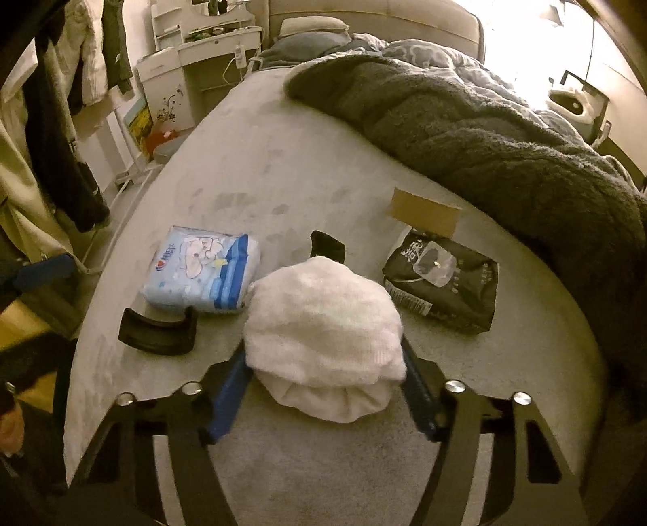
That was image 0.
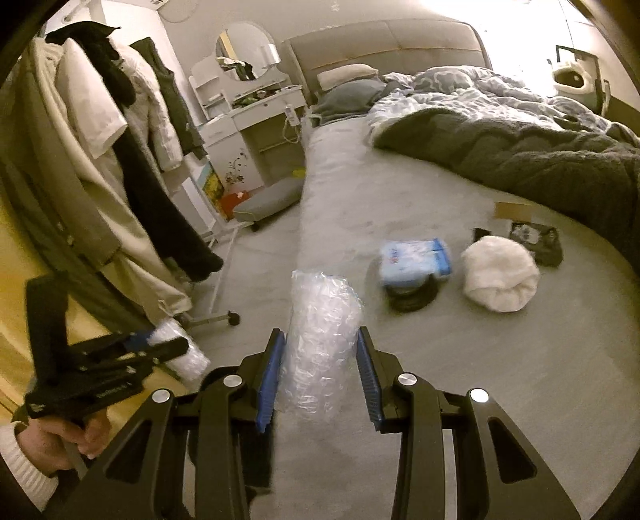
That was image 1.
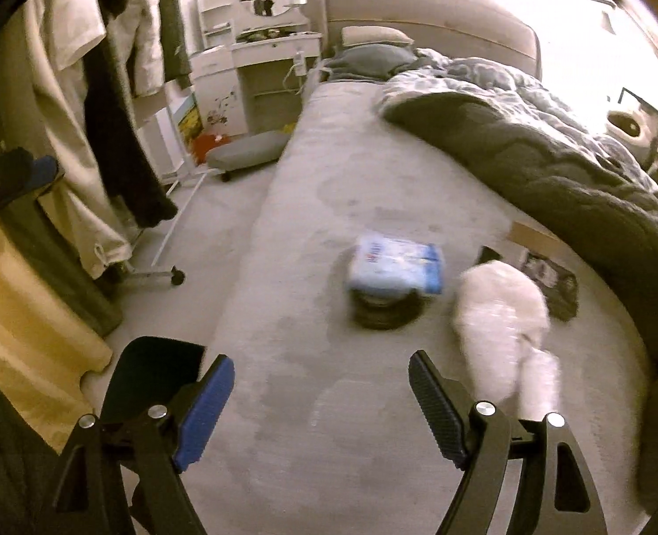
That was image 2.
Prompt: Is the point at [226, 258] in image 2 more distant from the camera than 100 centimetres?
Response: nope

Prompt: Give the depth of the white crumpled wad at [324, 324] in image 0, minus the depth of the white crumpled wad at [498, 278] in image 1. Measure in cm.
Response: -7.7 centimetres

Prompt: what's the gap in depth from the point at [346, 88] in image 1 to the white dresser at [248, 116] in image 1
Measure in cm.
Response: 32.4 centimetres

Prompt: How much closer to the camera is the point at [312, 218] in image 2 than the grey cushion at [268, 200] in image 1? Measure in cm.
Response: 107.7 centimetres

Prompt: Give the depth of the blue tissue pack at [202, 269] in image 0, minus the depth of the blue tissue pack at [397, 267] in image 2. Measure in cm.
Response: -6.8 centimetres

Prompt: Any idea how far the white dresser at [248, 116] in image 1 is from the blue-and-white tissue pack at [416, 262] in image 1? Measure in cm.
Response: 156.7 centimetres

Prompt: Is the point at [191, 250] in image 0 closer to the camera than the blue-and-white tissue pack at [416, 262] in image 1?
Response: yep

